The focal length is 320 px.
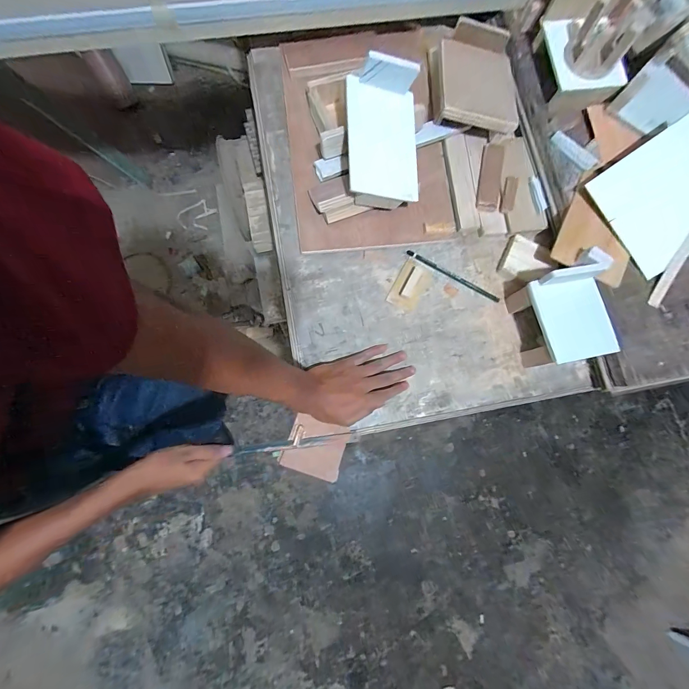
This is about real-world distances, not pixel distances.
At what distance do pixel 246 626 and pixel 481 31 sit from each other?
169.9cm

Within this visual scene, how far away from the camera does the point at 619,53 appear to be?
0.446 meters

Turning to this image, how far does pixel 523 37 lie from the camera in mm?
520

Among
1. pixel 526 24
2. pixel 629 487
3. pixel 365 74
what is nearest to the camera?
pixel 365 74

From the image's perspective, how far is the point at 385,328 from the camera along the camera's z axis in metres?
0.491

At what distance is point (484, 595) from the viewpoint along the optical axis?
1.155 m

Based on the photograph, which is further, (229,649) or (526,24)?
(229,649)

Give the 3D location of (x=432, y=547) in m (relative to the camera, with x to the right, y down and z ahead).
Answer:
(0.323, 0.747, 1.178)

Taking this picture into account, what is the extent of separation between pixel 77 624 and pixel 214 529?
0.559 meters

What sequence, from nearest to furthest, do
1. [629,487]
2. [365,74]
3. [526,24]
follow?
[365,74], [526,24], [629,487]

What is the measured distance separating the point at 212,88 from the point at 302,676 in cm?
246.7

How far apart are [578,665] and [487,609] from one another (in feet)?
1.159

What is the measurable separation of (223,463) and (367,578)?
2.206 ft

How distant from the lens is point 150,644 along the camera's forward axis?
43.77 inches

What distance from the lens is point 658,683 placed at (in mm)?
1136

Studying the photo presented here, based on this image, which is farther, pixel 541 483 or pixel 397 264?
pixel 541 483

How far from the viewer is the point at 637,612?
3.741 feet

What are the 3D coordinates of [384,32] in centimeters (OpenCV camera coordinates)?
(6.9, -53.3, 54.7)

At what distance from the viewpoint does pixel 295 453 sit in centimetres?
44.7

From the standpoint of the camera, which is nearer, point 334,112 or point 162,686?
point 334,112

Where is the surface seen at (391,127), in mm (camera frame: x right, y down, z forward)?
(68, -315, 463)

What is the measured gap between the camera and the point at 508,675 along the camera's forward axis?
3.619ft

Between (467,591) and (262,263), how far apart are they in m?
1.429
